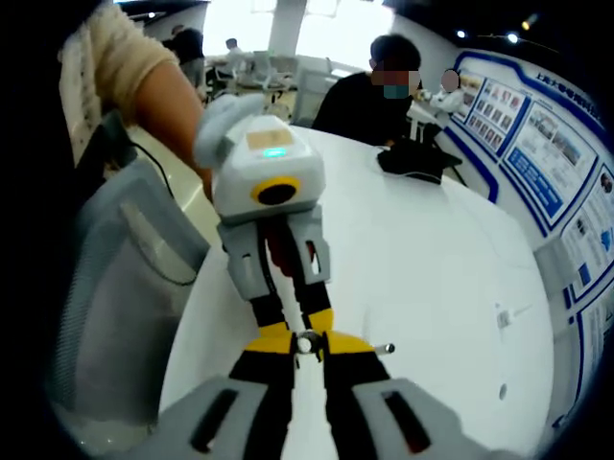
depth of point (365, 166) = 48 cm.
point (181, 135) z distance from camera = 17 cm.
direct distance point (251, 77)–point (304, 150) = 423 cm.
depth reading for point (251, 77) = 285 cm.
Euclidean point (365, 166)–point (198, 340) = 50 cm.
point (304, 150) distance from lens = 11 cm.
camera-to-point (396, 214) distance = 39 cm.
